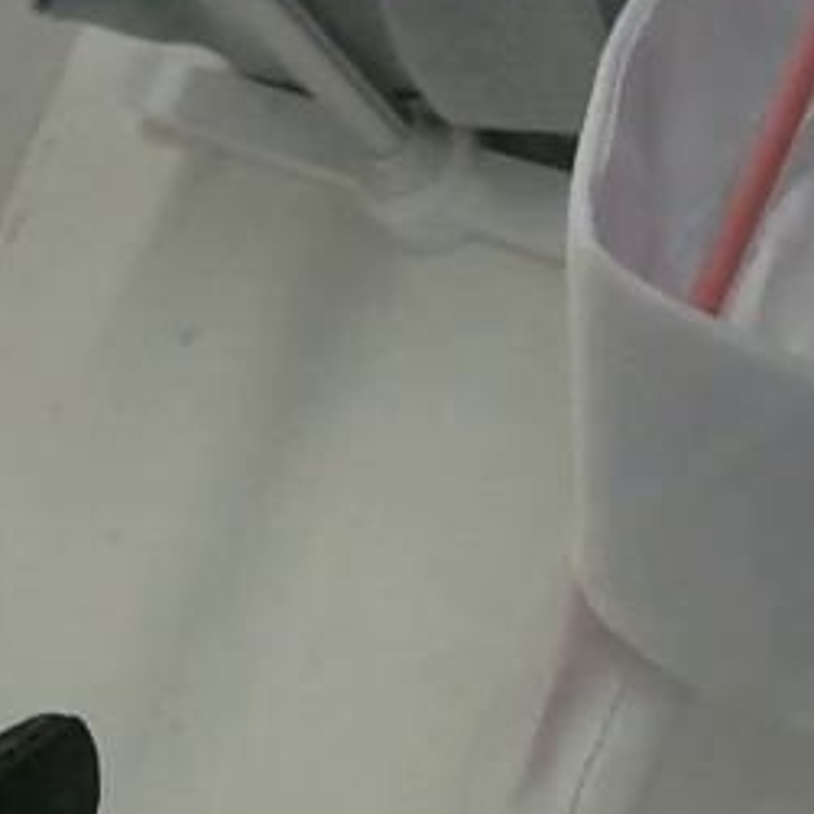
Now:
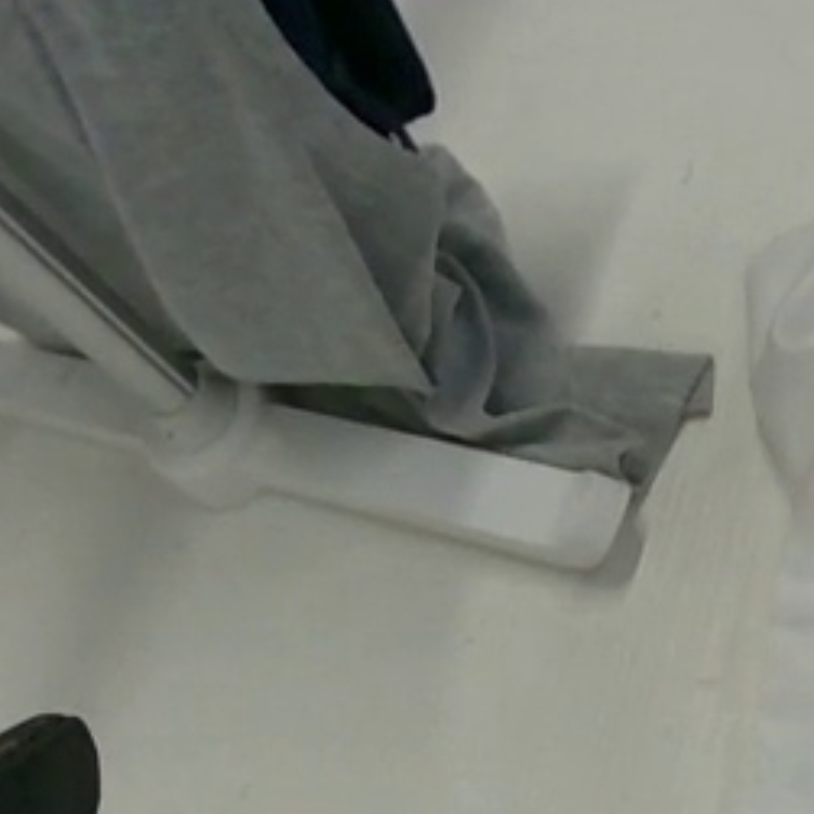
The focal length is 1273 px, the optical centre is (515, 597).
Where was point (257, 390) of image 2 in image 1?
[471, 135]
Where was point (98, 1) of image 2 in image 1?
out of view
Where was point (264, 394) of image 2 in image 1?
[477, 139]
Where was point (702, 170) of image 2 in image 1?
out of view
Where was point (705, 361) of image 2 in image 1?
out of view
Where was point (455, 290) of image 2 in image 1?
hidden
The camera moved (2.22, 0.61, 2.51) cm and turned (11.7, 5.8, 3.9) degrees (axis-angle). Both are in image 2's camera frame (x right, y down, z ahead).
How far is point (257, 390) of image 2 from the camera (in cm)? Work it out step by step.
Same point in image 1: (471, 135)
Lens distortion: small
With the camera's turn undone = (471, 135) rotated by (-11.7, -5.8, -3.9) degrees = (325, 418)
Shift in x = 325 - 257 = 68 px
Pixels from centre = 325 - 515 = -190 px
Depth = (focal length * move right - pixels from centre * move ahead) / shift = (1273 * 2.22 - (-190) * 2.51) / 68 = (2826.06 - (-476.9)) / 68 = 3302.96 / 68 = 48.6 cm
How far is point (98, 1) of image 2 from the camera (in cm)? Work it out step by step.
Same point in image 1: out of view, so can't triangulate
Depth by eye ~ 30.7 cm
